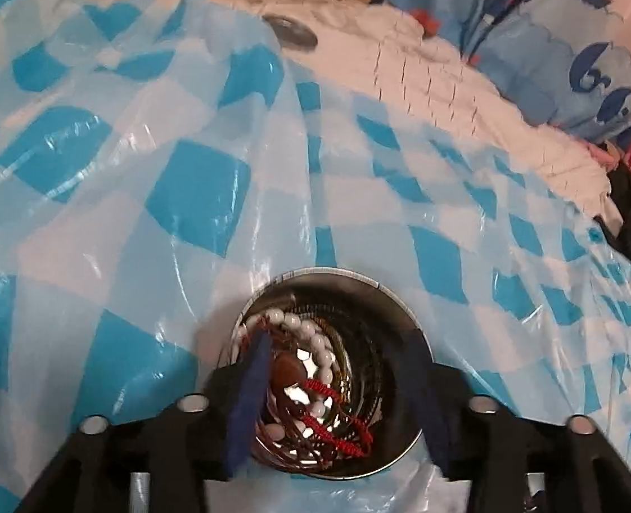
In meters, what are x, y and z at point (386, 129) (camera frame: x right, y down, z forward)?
(0.087, -0.159, 0.406)

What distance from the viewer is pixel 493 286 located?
0.282 m

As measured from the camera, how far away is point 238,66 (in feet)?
0.770

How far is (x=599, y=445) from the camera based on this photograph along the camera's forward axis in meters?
0.050

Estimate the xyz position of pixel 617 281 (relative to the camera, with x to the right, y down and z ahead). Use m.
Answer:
(0.640, 0.058, 0.527)

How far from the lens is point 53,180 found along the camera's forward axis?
146 mm

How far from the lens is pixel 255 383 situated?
0.311 feet

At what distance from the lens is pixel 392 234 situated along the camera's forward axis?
0.775ft

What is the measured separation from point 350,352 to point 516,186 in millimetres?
389

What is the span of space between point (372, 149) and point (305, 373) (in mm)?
258

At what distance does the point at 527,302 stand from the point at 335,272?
236 millimetres

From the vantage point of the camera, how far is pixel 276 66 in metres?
0.237

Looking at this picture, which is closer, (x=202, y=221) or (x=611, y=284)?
(x=202, y=221)

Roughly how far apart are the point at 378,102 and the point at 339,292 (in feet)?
1.171

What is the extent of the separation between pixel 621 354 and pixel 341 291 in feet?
1.407

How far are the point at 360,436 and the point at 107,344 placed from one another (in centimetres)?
12.2

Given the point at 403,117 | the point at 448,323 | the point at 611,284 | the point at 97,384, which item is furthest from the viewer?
the point at 611,284

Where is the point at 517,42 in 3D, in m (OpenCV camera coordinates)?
(0.550, -0.592, 0.699)

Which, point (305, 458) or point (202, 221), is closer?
point (305, 458)

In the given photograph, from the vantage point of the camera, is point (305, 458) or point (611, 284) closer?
point (305, 458)

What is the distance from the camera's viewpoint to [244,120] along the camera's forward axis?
21.5 centimetres

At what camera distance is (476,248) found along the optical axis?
11.43 inches

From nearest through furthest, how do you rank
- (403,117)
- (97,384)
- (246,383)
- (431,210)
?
1. (246,383)
2. (97,384)
3. (431,210)
4. (403,117)
